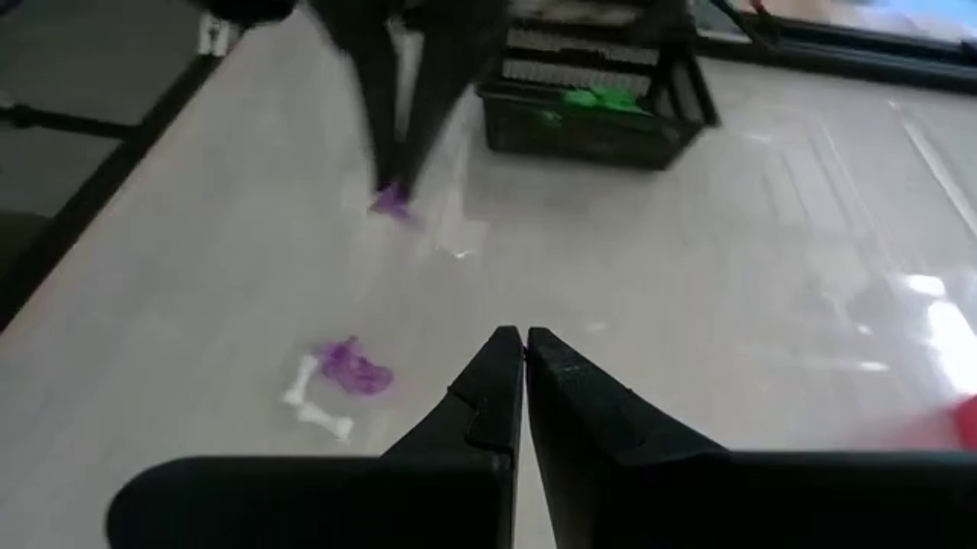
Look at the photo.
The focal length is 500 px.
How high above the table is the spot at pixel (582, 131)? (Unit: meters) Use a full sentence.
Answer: Relative to the table, the height of the spot at pixel (582, 131) is 0.031 m.
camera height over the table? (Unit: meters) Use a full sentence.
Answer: The lens's height over the table is 0.223 m.
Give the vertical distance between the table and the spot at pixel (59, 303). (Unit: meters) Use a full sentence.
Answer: The spot at pixel (59, 303) is 0.000 m above the table.
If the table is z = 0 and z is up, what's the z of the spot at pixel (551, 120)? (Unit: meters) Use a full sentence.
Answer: Measured up from the table, the spot at pixel (551, 120) is at 0.037 m.
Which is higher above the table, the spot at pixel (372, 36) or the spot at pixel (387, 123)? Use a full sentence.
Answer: Of the spot at pixel (372, 36) and the spot at pixel (387, 123), the spot at pixel (372, 36) is higher.
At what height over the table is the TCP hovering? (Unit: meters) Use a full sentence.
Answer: The fingertips are 0.127 m off the table.
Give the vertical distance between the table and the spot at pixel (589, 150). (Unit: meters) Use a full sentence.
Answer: Measured up from the table, the spot at pixel (589, 150) is at 0.015 m.
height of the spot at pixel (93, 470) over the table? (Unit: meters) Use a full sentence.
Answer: Measured up from the table, the spot at pixel (93, 470) is at 0.000 m.
